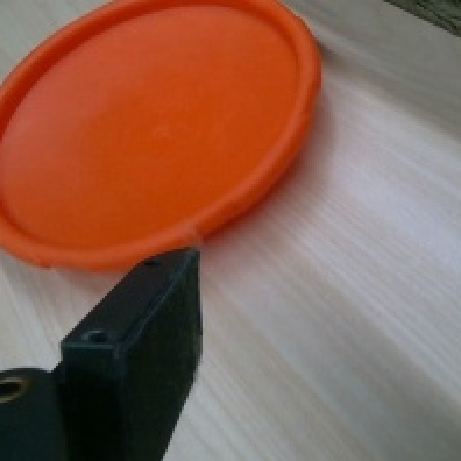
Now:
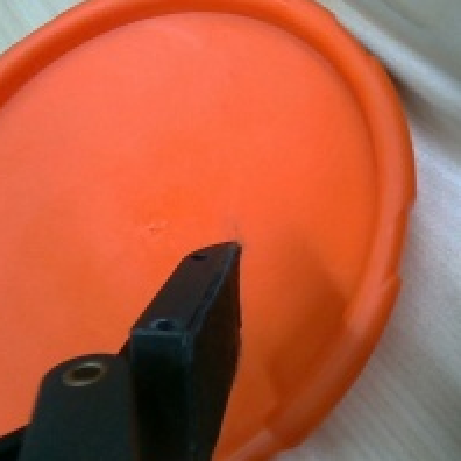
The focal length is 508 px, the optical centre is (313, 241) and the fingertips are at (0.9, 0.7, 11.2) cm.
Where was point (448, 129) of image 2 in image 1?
[351, 68]
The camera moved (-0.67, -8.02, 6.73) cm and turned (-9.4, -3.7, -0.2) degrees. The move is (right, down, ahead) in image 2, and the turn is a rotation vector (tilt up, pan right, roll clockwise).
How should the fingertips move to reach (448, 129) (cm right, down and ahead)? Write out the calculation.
Same point in image 1: (351, 68)
Lens distortion: small
With the camera's turn undone = (351, 68) rotated by (9.4, 3.7, 0.2) degrees = (389, -33)
Parallax in y = -33 − 129 = -162 px
Pixels from centre = -33 − 241 = -274 px
Depth = (focal length × move down − pixels from centre × move ahead) / parallax = (508 × (-8.02) − (-274) × 6.73) / (-162) = (-4074.16 − (-1844.02)) / (-162) = -2230.14 / (-162) = 13.8 cm
Right of the camera = (x − centre x) × depth / focal length = (448 − 313) × 13.8 / 508 = 3.7 cm
Down from the camera = (y − centre y) × depth / focal length = (129 − 241) × 13.8 / 508 = -3.0 cm
Offset = (right, down, depth) − fingertips = (3.7, -3.0, 13.8) − (0.9, 0.7, 11.2) = (2.8, -3.7, 2.6) cm
Would closing now pinch that exact spot? no
